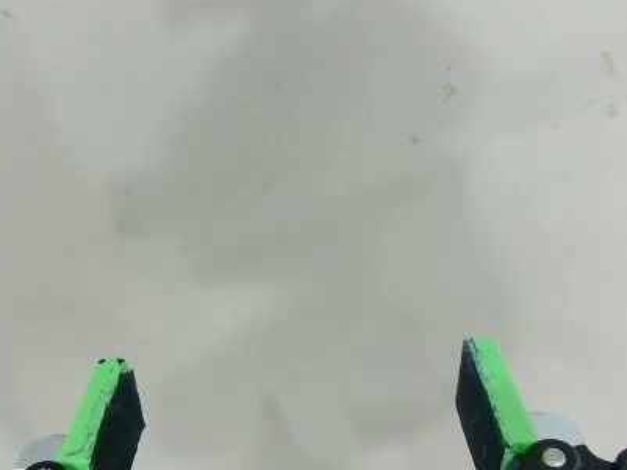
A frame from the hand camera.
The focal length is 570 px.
what is distance of the spot at (x=53, y=456) to the camera
Use centimeters. Just the number. Answer: 9
What is the depth value of the spot at (x=624, y=434), in centimeters? Just the number. Answer: 32
What depth would a depth sensor at the camera report for the spot at (x=604, y=127), in centimeters? Just the number. Answer: 24
Determine the distance from the spot at (x=594, y=242) to the spot at (x=626, y=17). Use centimeters. Just the number. Answer: 11
Guess how far the spot at (x=594, y=242) is from the lens. Use centimeters. Just the number. Answer: 26
How far would I have to move to get from the spot at (x=604, y=127) to the spot at (x=624, y=434) in a straight line, in centimeters? Just the number. Answer: 21
From this vantage point, how far off is the spot at (x=13, y=172), in centimeters? Just the number. Answer: 24
Give me the depth of the spot at (x=69, y=178). Use centimeters. Just the number. Answer: 24
